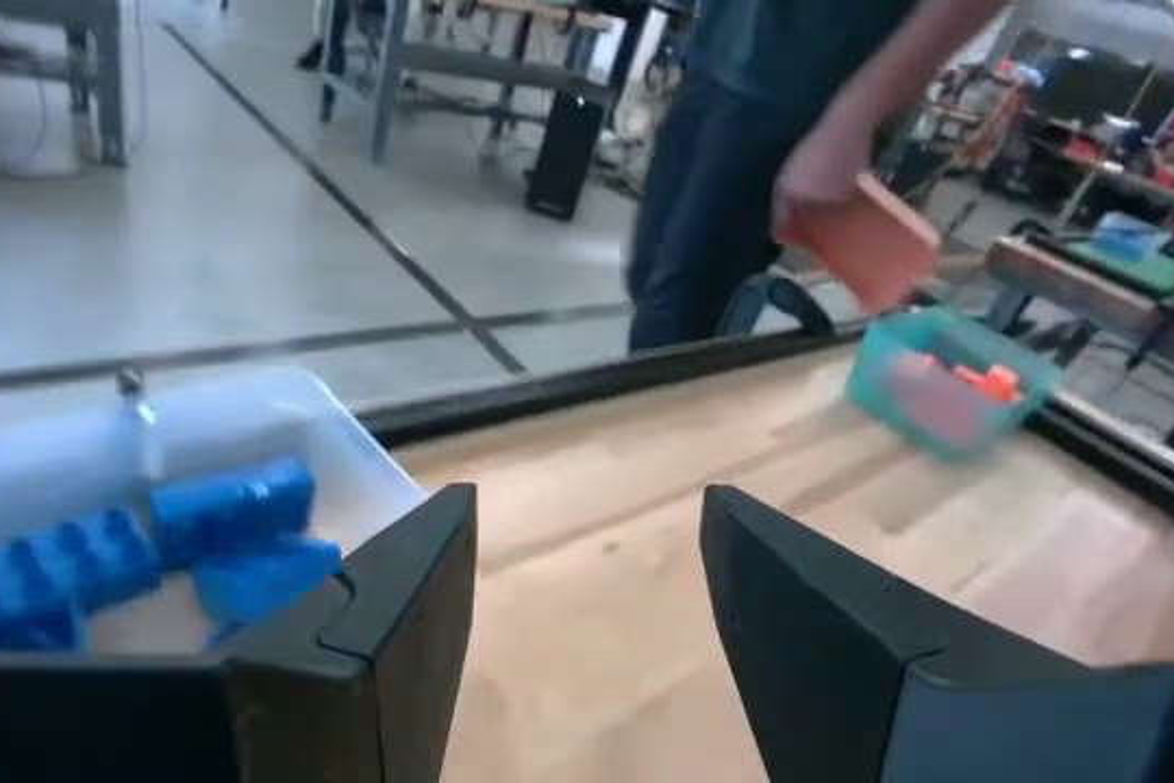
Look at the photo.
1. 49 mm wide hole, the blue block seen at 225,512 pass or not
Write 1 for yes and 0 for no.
1
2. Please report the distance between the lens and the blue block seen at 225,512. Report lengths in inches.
The camera sees the blue block seen at 225,512 at a depth of 11.0 in.
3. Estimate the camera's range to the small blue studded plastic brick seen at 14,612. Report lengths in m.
Looking through the camera, the small blue studded plastic brick seen at 14,612 is about 0.223 m away.
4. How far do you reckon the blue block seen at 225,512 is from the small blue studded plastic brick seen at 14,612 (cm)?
A string stretched from the blue block seen at 225,512 to the small blue studded plastic brick seen at 14,612 would measure 7.5 cm.
